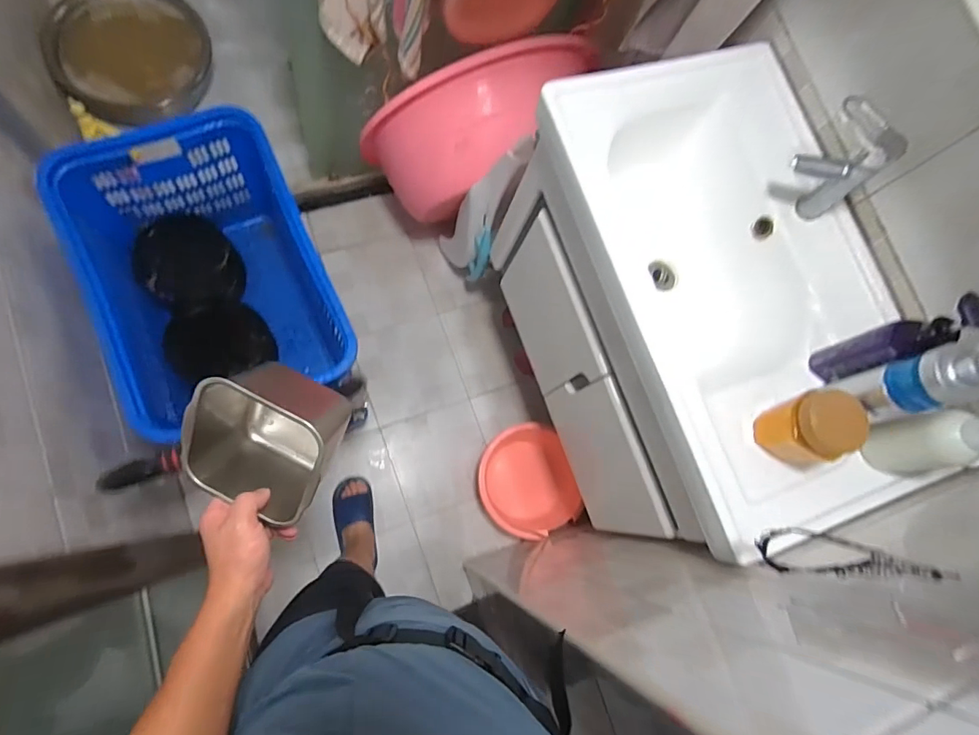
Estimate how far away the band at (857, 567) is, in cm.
50.9
